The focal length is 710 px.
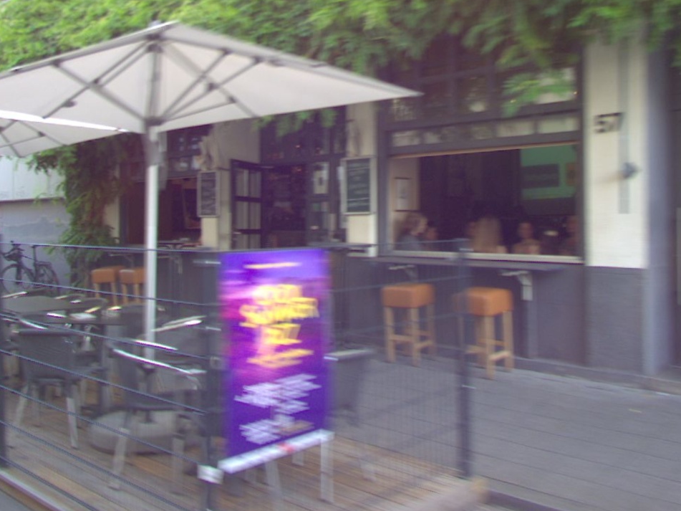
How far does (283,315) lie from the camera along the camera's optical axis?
930cm

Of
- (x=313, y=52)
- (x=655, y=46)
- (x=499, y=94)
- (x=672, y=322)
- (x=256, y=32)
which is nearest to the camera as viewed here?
(x=256, y=32)

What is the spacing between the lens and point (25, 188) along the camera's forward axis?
13220 mm

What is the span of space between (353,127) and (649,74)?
3075 millimetres

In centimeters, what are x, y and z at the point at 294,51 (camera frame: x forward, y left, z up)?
(389, 25, 109)

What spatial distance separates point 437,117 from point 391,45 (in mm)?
1252

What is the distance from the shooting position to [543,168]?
52.8 ft

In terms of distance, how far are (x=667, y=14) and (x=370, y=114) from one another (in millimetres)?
3244

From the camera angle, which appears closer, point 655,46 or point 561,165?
point 655,46

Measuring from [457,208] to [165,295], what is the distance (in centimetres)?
538

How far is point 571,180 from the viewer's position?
51.4ft

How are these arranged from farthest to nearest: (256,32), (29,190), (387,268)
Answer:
(29,190)
(387,268)
(256,32)

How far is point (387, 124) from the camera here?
7690 mm

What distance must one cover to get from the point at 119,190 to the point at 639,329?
8.26m

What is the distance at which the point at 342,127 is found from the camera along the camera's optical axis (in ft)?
30.6

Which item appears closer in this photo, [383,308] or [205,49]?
[205,49]

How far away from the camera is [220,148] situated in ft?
31.4

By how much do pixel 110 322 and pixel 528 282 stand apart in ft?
23.6

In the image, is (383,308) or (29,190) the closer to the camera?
(383,308)

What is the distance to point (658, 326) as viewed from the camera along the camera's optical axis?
5.94 m

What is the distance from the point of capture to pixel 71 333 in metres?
11.4

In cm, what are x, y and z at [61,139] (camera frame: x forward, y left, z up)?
(725, 290, 116)

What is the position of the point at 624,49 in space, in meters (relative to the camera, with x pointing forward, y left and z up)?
(5.92, -2.35, 1.66)
